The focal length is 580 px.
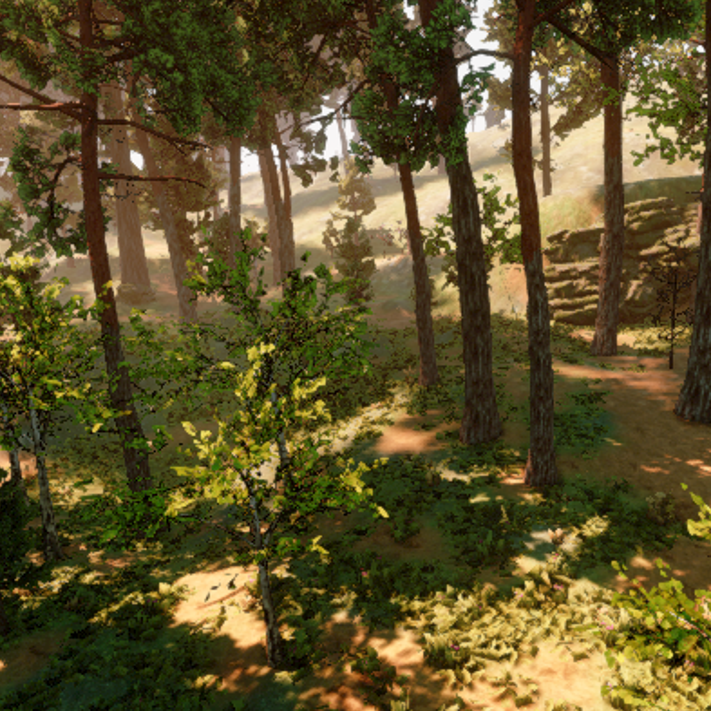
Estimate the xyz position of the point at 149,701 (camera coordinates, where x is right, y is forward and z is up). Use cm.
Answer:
(-337, 962, -573)

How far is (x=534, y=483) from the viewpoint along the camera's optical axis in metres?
14.9

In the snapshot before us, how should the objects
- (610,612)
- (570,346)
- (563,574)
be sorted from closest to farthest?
(610,612) < (563,574) < (570,346)

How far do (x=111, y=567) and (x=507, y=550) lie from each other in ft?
33.0

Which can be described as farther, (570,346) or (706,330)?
(570,346)

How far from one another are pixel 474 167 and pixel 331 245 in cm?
3072

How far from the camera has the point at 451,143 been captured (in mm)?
13725

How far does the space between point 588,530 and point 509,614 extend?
3.23 metres

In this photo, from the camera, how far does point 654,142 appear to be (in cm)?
5910

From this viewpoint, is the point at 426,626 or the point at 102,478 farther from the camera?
the point at 102,478

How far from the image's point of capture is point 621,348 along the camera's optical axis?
2795 cm

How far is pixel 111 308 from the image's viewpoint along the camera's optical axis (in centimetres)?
1655

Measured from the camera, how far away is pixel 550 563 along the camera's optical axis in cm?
1164

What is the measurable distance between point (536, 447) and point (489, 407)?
3018 mm

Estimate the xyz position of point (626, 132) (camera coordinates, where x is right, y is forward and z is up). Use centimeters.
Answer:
(3015, 6282, 2446)

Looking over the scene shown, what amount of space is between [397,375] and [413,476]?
33.8ft

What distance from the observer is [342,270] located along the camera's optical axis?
1597 inches

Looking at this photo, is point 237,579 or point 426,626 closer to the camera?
point 426,626

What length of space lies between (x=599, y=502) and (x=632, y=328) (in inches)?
889

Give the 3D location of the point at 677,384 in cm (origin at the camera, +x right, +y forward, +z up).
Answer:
(1216, 2088, -111)

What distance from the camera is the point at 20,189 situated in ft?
58.3

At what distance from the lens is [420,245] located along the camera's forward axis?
2228 cm

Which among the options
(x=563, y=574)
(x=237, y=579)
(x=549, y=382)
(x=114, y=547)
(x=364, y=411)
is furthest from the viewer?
(x=364, y=411)
